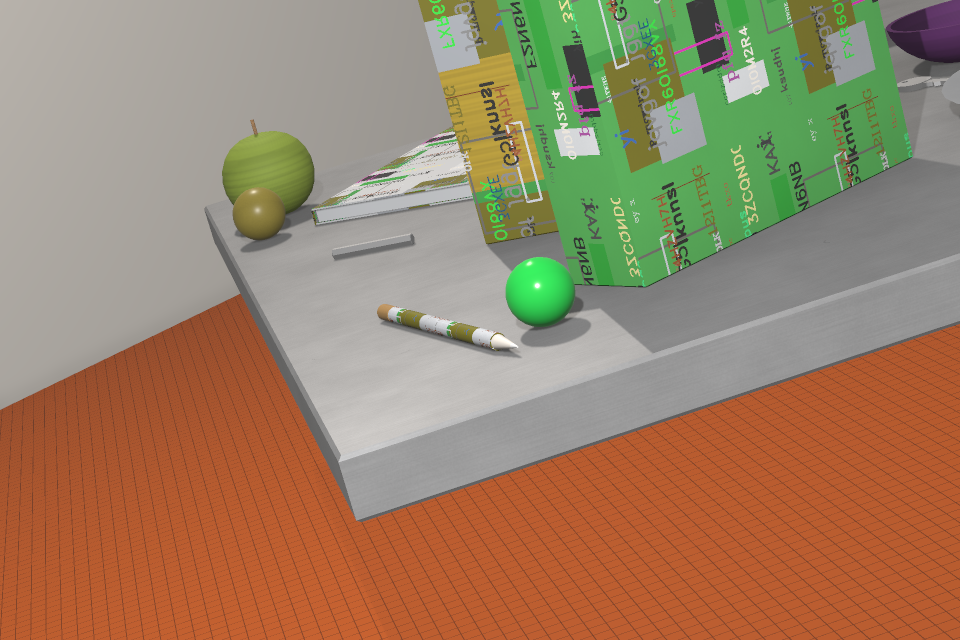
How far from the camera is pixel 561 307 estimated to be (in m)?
0.95

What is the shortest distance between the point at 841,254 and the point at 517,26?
18.5 centimetres

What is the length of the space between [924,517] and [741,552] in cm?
22.0

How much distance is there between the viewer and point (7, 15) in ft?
14.23

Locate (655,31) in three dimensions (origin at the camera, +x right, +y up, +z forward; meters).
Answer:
(0.082, 0.134, 0.977)

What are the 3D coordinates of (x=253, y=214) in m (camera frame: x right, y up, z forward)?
(-0.144, 0.067, 1.340)

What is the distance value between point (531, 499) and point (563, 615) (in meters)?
0.43

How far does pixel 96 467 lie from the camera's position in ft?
12.06

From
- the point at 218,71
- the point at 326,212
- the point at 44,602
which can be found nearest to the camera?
the point at 326,212

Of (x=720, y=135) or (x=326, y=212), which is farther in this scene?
(x=326, y=212)

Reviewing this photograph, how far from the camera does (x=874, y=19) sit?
3.496 feet

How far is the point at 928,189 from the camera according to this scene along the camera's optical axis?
1.01 metres

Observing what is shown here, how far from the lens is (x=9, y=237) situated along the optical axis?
4.33 meters

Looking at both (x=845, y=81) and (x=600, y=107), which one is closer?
(x=600, y=107)

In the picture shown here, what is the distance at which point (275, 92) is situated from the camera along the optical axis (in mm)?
4855

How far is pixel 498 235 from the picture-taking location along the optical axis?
3.802 ft

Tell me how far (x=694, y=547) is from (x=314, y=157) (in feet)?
8.32
